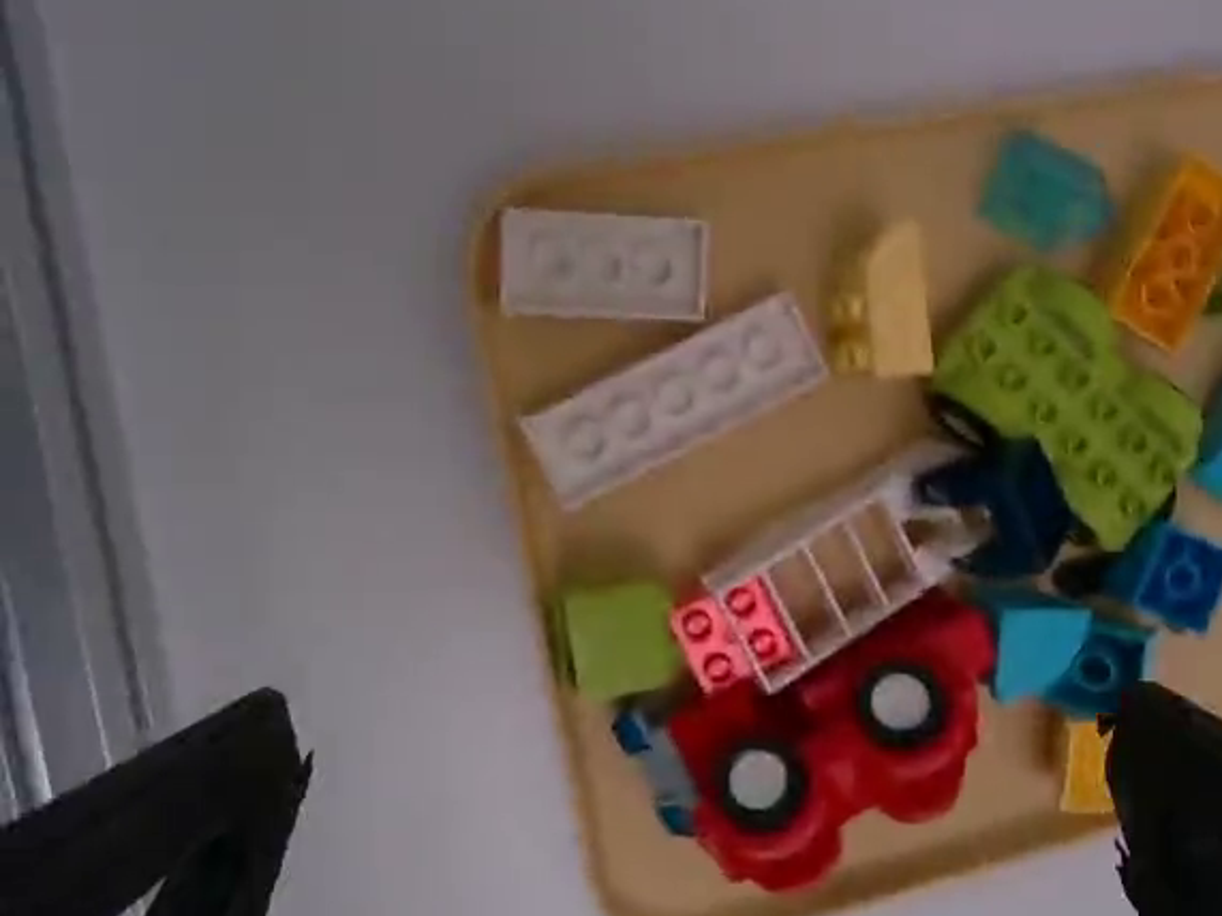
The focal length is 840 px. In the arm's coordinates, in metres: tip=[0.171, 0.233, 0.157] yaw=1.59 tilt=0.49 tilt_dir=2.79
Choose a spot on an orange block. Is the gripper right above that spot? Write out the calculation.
Orange block: pixel (1180, 249)
Where the gripper would land: (600, 536)
Offset right in the picture: about 0.205 m
Offset up in the picture: about 0.098 m
Picture right, in the arm's axes = (cos(yaw), sin(yaw)) = (cos(1.59), sin(1.59)) = (-0.019, 1.000)
Picture up, in the arm's axes = (-sin(yaw), cos(yaw)) = (-1.000, -0.019)
Move = offset right * picture right + offset up * picture up = 0.205 * (-0.019, 1.000) + 0.098 * (-1.000, -0.019) = (-0.102, 0.203) m
Goal = tip + move = (0.171, 0.233) + (-0.102, 0.203) = (0.069, 0.436) m
Length of the move = sqrt((-0.102)^2 + 0.203^2) = 0.227 m
Lined up (within 0.02 m)? 0.227 >= 0.02, so no
